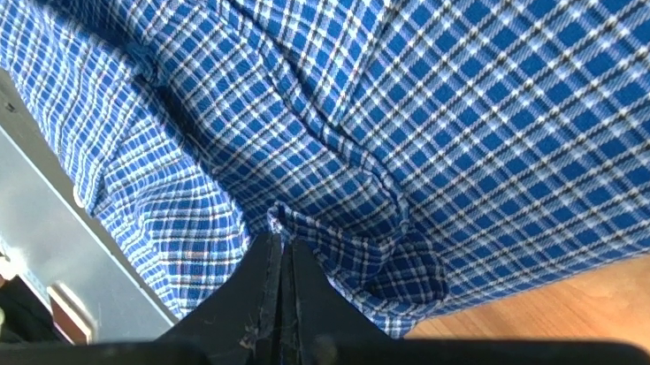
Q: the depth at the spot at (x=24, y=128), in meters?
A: About 0.374 meters
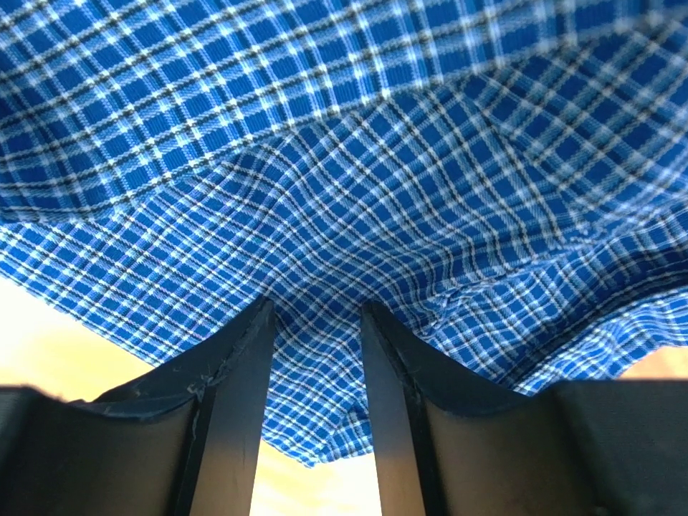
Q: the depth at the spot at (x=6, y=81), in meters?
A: About 0.105 meters
